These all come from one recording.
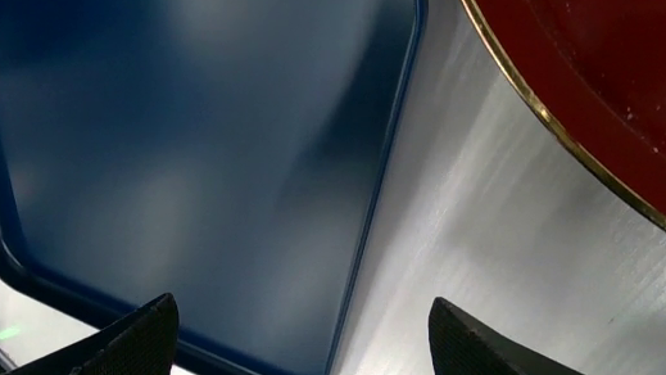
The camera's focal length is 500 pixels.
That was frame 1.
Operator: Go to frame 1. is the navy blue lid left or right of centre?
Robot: left
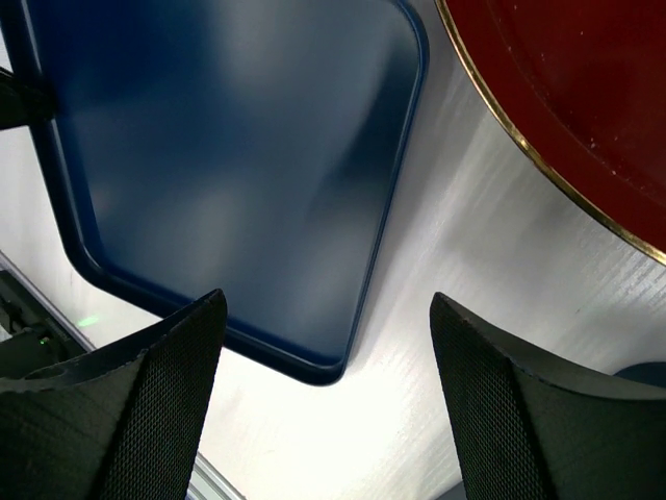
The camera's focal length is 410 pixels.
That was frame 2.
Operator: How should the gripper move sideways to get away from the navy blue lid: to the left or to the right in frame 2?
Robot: right
